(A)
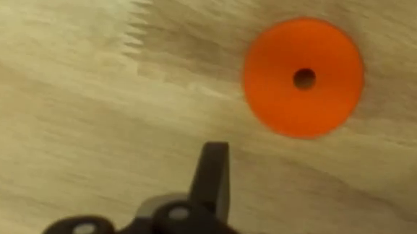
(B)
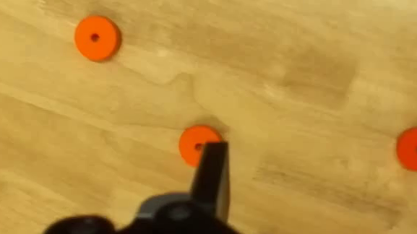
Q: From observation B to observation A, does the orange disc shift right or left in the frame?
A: right
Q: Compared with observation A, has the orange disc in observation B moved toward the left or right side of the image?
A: left
